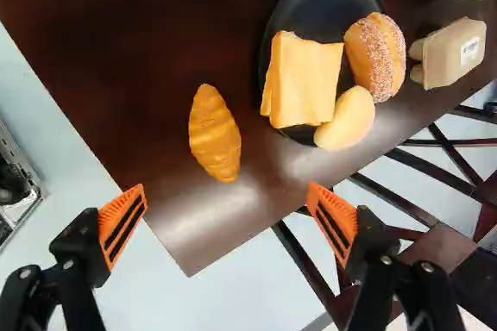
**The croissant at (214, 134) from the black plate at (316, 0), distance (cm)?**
23.6

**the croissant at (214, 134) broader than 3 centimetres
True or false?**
True.

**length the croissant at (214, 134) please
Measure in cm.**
12.1

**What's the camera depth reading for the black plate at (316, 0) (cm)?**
28.3

